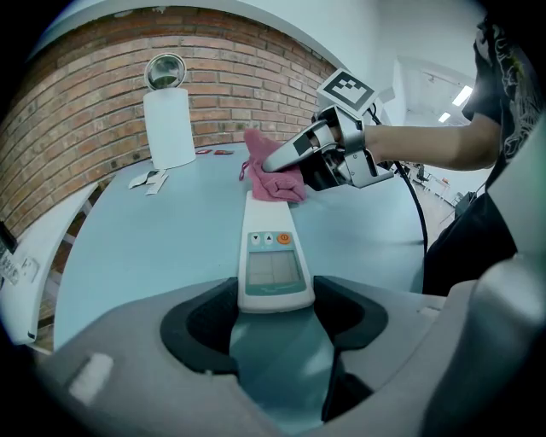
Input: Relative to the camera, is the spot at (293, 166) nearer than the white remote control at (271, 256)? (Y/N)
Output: N
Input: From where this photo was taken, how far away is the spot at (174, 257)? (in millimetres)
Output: 111mm
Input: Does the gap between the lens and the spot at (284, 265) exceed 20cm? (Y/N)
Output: N
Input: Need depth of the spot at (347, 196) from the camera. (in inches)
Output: 9.4in
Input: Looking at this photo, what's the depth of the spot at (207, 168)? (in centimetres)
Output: 30.3cm
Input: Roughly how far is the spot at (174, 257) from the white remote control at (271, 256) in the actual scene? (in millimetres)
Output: 103mm
